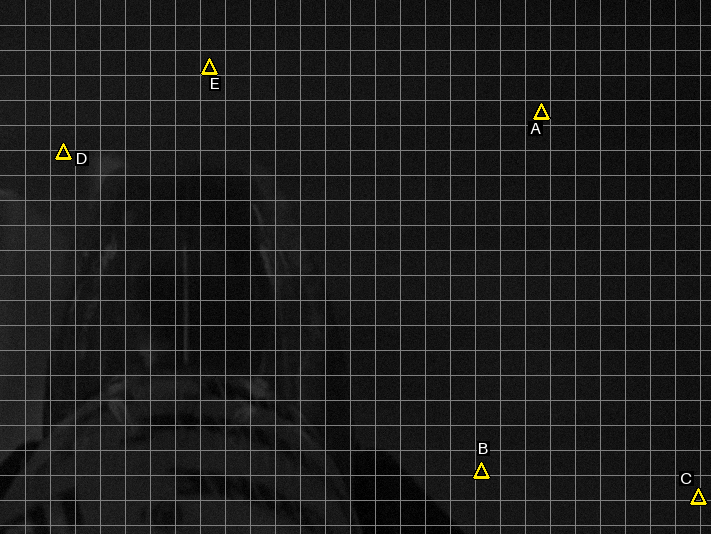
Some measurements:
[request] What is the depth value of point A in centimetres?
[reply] 50.4
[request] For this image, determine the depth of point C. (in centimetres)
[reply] 44.8
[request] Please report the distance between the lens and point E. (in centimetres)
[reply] 50.6
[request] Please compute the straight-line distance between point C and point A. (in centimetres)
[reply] 24.3
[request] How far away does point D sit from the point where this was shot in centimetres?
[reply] 48.7
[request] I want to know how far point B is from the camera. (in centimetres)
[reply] 44.7
